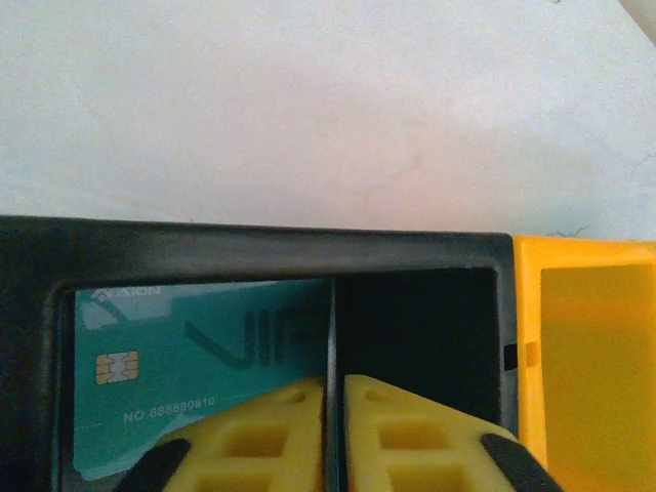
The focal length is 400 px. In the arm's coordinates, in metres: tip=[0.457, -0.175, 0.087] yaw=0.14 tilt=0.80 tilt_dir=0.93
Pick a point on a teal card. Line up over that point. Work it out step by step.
Teal card: at (205, 374)
Where the gripper would land: (246, 361)
Offset right in the picture ≈ -0.014 m
Offset up in the picture ≈ -0.003 m
Picture right, in the arm's axes = (cos(yaw), sin(yaw)) = (cos(0.14), sin(0.14)) = (0.990, 0.140)
Picture up, in the arm's axes = (-sin(yaw), cos(yaw)) = (-0.140, 0.990)
Move = offset right × picture right + offset up × picture up = -0.014 × (0.990, 0.140) + (-0.003) × (-0.140, 0.990) = (-0.013, -0.005) m
New position = tip + move = (0.457, -0.175) + (-0.013, -0.005) = (0.444, -0.180) m
Distance to move = √((-0.013)² + (-0.005)²) = 0.014 m
Lined up before moving (within 0.02 m)? 0.014 < 0.02, so yes
